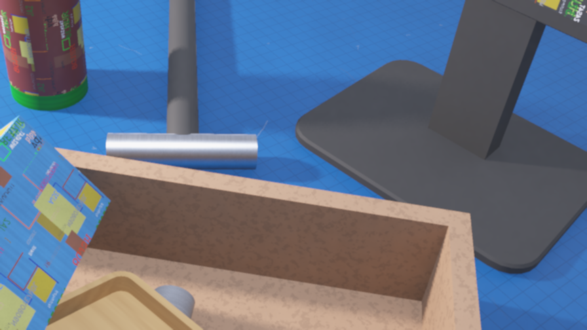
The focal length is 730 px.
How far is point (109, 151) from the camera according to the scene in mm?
527

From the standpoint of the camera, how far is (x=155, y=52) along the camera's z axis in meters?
0.67

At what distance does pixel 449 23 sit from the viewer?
30.20 inches

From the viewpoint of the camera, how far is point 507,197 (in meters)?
0.55

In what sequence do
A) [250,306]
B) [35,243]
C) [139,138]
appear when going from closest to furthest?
1. [35,243]
2. [250,306]
3. [139,138]

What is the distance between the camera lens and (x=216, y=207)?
0.44 meters

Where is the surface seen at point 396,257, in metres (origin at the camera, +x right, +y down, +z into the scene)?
(0.064, 0.058, 0.454)

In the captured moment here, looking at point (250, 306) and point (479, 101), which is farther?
point (479, 101)

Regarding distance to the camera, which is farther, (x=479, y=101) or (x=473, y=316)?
(x=479, y=101)

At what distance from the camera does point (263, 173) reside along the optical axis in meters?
0.56

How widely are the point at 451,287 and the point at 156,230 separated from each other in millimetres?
187

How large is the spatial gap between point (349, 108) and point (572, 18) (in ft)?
0.67

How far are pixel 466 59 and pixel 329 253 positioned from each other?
0.651 ft

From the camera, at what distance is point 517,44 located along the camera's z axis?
1.701 ft

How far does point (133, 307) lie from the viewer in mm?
418

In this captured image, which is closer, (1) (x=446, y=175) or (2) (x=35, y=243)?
(2) (x=35, y=243)

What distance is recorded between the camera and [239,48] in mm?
688

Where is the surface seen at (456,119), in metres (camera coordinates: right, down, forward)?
(0.131, -0.037, 0.585)

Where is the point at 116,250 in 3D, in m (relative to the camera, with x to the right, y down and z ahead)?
(-0.117, 0.056, 0.480)

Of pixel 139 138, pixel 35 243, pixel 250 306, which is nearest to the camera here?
pixel 35 243

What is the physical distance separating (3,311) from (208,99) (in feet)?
1.06

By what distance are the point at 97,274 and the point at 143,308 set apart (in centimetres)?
6.3

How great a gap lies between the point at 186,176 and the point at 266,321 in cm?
10.3
